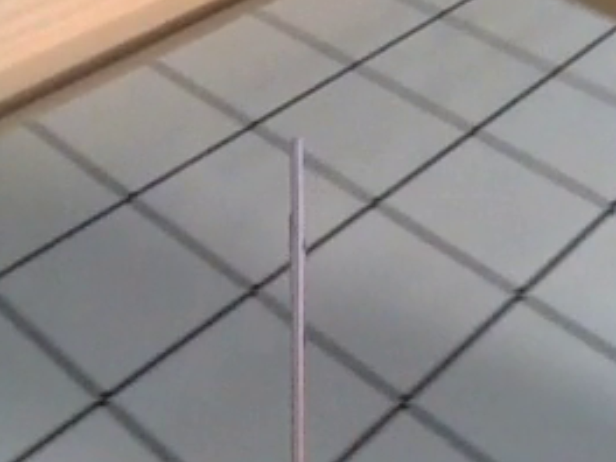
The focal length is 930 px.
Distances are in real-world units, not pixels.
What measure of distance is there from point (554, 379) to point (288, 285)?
14.2 cm

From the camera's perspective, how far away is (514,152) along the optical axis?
1.916 ft

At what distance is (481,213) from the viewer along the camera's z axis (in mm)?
539

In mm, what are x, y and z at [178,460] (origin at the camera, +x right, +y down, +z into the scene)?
(-58, 102, 405)

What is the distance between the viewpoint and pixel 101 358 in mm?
443

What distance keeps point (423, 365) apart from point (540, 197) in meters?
0.154

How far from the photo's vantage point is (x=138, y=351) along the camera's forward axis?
1.472ft

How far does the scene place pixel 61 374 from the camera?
0.434 m

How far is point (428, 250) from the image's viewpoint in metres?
0.515

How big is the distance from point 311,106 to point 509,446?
0.890ft

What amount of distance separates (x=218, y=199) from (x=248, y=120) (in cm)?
7.8

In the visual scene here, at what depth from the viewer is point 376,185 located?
0.552 metres

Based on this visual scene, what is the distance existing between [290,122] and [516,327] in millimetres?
203

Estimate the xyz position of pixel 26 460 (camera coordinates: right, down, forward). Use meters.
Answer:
(-0.124, 0.101, 0.399)

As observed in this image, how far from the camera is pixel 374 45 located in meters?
0.662

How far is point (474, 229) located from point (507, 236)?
1.9 cm

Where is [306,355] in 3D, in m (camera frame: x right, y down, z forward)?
(-0.001, 0.062, 0.454)

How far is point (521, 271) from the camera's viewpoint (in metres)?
0.507
